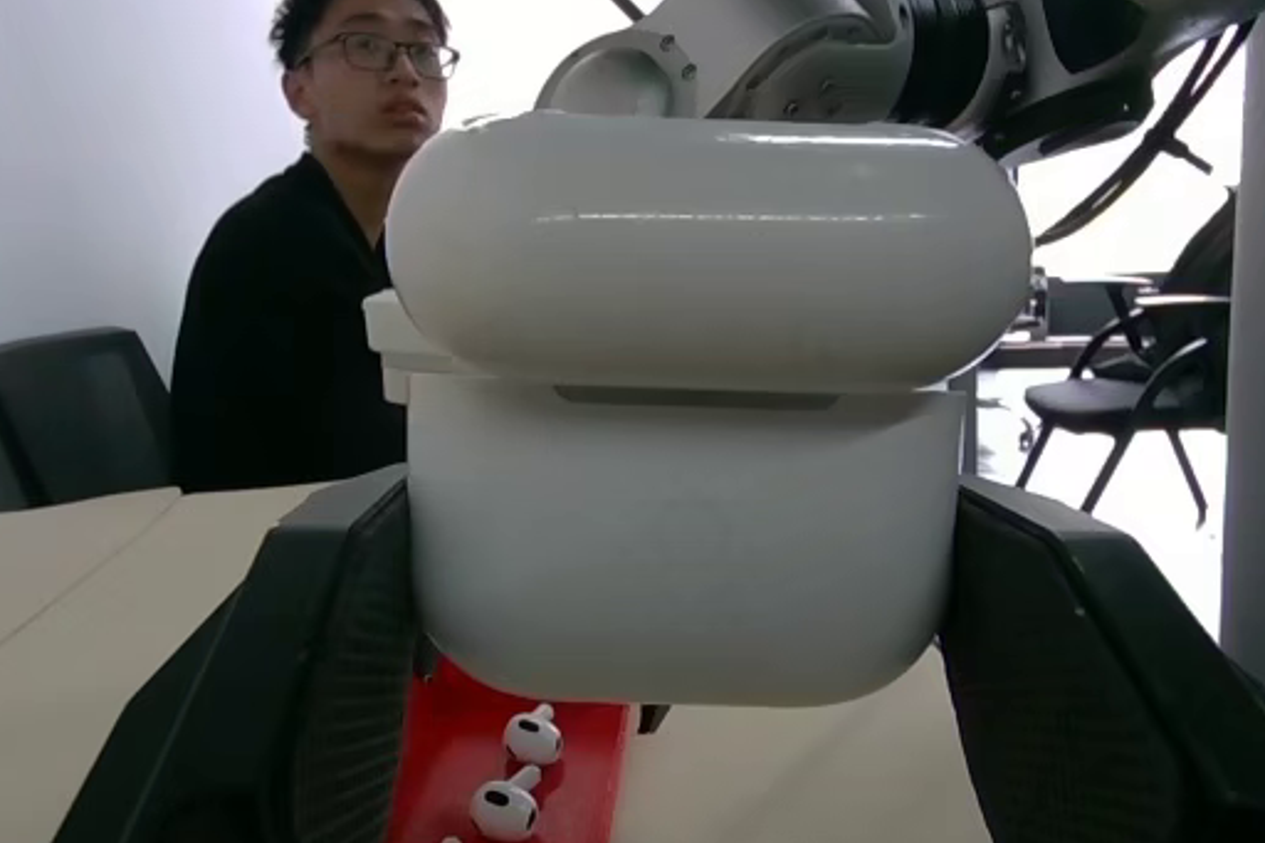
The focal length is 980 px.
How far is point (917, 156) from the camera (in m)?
0.076
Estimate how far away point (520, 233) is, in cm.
7.4
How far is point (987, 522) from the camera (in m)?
0.084
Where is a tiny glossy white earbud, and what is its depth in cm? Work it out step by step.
Position in the image: (502, 807)
Endpoints: (470, 804), (537, 804)
Size in the image = 537 - 470 = 67 px
True size ≈ 2.0 cm
Depth = focal length × true size / size in the image = 980 × 2.0 / 67 = 29.3 cm
